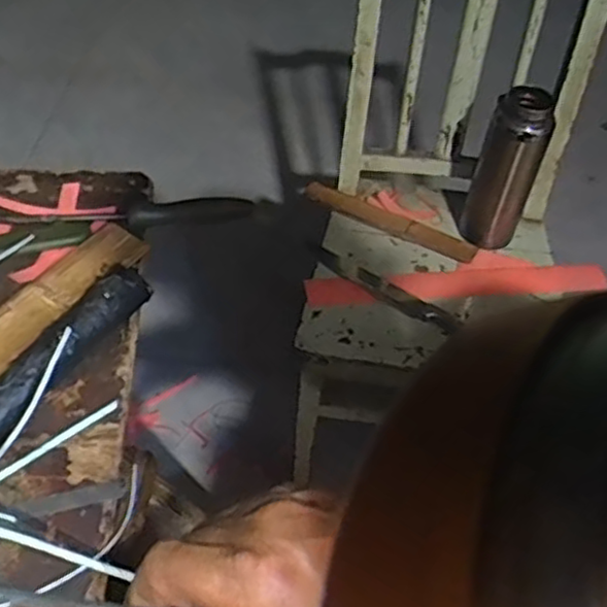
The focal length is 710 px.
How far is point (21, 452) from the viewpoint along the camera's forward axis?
464mm

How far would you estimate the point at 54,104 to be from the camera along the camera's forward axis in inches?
63.74

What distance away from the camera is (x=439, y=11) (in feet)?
2.70

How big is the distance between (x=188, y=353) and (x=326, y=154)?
59.2 centimetres

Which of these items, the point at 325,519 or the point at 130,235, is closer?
the point at 325,519

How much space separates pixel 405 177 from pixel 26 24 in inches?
46.96

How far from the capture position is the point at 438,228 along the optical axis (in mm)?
931

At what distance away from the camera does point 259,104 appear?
5.264ft

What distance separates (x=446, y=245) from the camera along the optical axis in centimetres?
90.8

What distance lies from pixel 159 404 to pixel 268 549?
899mm

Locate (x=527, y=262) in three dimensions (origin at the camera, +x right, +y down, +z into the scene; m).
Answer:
(0.285, -0.053, 0.898)

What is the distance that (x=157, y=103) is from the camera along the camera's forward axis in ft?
5.06

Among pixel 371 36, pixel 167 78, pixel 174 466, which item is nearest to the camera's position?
pixel 371 36

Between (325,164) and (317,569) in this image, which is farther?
(325,164)

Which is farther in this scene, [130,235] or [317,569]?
[130,235]

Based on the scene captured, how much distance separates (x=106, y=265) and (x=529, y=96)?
1.660 ft

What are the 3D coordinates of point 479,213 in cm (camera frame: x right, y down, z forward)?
(23.9, -12.1, 95.1)

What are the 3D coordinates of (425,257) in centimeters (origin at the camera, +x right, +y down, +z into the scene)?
(15.7, -6.0, 91.0)

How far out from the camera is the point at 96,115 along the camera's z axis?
5.242ft

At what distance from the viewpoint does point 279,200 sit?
149.5cm

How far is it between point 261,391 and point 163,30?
1.05m

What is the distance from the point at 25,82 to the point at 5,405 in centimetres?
137.9

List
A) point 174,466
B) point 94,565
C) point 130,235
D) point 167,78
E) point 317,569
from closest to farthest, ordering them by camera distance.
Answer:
point 317,569 < point 94,565 < point 130,235 < point 174,466 < point 167,78
